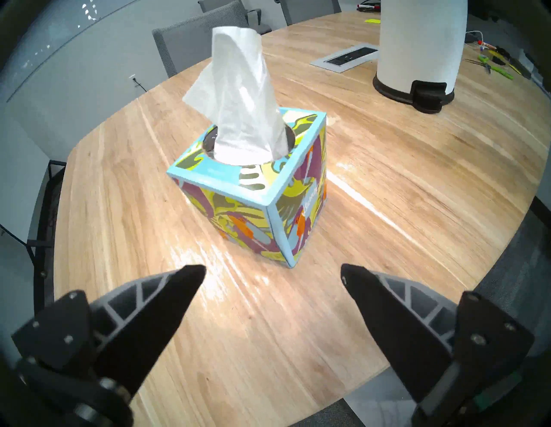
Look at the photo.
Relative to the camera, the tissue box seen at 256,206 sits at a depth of 5.7 inches.
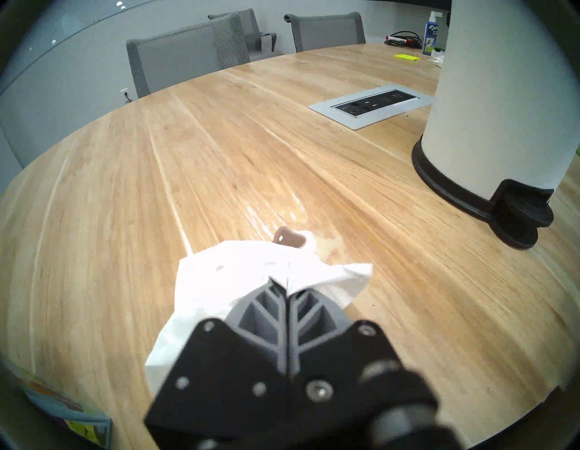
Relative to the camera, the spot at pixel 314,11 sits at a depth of 53.3 inches.
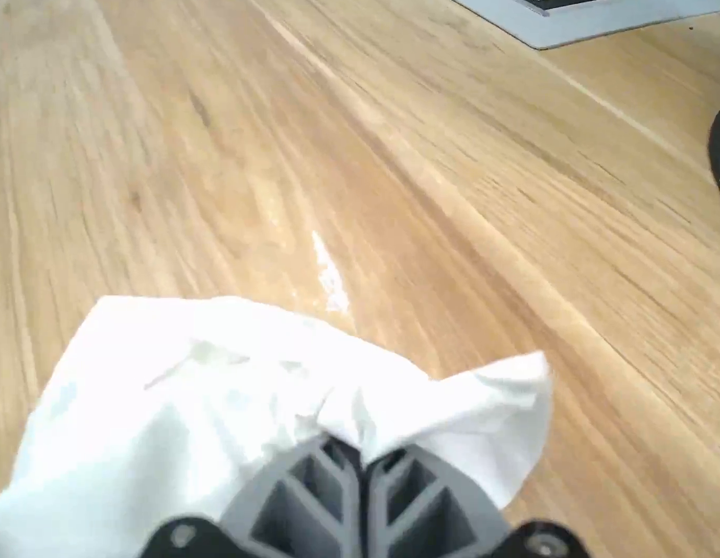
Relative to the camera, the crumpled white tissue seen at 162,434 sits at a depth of 4.6 inches.
